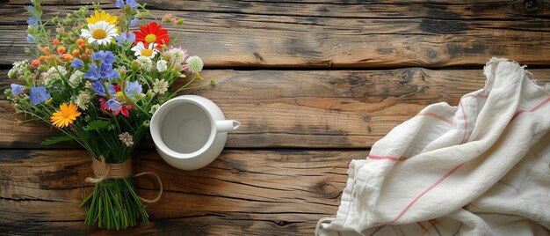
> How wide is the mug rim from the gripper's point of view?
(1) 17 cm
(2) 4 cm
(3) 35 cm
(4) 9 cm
(4) 9 cm
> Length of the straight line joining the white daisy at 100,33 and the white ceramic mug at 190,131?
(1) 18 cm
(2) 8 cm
(1) 18 cm
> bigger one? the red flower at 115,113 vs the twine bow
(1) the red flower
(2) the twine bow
(2) the twine bow
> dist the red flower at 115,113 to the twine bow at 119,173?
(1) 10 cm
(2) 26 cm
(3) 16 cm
(1) 10 cm
